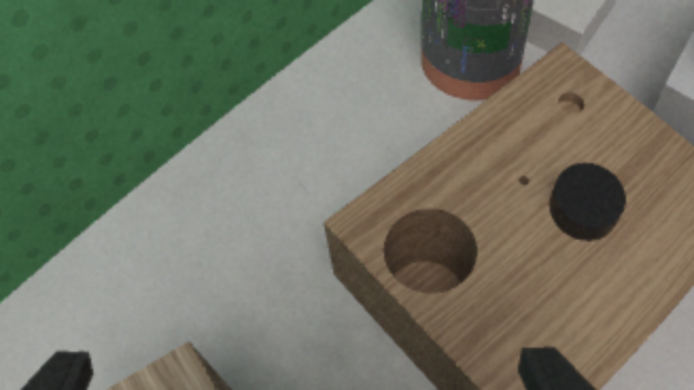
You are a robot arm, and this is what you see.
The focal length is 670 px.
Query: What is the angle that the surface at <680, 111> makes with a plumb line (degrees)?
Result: Approximately 0°
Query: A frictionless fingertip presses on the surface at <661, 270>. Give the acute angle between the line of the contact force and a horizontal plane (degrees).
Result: Approximately 90°
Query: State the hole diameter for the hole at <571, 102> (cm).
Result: Approximately 1.2cm
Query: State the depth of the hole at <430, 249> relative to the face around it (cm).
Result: Approximately 4.9cm
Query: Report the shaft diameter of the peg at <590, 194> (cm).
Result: Approximately 2.9cm
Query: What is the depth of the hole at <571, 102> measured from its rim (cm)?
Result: Approximately 0.6cm
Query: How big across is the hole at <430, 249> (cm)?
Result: Approximately 3.6cm
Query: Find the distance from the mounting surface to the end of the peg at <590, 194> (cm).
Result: Approximately 1.1cm
